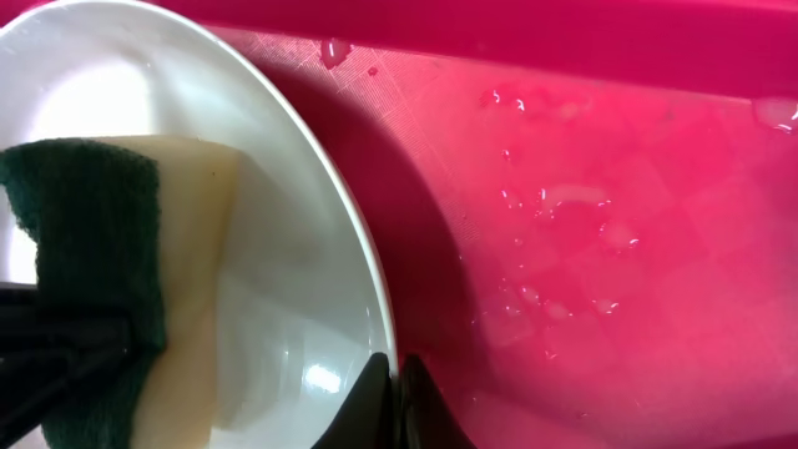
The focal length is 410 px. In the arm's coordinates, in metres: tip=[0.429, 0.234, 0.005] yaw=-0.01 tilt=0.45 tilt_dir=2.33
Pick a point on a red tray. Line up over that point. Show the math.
Red tray: pixel (596, 319)
Spot straight below the gripper: (407, 353)
Error right in the image ≈ 0.044 m
Error up in the image ≈ 0.014 m
Image right, in the arm's axes = (cos(yaw), sin(yaw)) = (cos(-0.01), sin(-0.01)) = (1.000, -0.010)
Image up, in the arm's axes = (-sin(yaw), cos(yaw)) = (0.010, 1.000)
Move = error right * image right + error up * image up = 0.044 * (1.000, -0.010) + 0.014 * (0.010, 1.000) = (0.044, 0.014) m
Goal = tip + move = (0.429, 0.234) + (0.044, 0.014) = (0.473, 0.248) m
Length of the move = sqrt(0.044^2 + 0.014^2) = 0.046 m
Already lined up (within 0.02 m)? 0.046 >= 0.02, so no
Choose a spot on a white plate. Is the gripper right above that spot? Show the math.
White plate: pixel (117, 70)
Spot straight below the gripper: (407, 353)
Error right in the image ≈ -0.089 m
Error up in the image ≈ 0.076 m
Image right, in the arm's axes = (cos(yaw), sin(yaw)) = (cos(-0.01), sin(-0.01)) = (1.000, -0.010)
Image up, in the arm's axes = (-sin(yaw), cos(yaw)) = (0.010, 1.000)
Move = error right * image right + error up * image up = -0.089 * (1.000, -0.010) + 0.076 * (0.010, 1.000) = (-0.088, 0.077) m
Goal = tip + move = (0.429, 0.234) + (-0.088, 0.077) = (0.341, 0.311) m
Length of the move = sqrt((-0.088)^2 + 0.077^2) = 0.117 m
Lined up (within 0.02 m)? 0.117 >= 0.02, so no
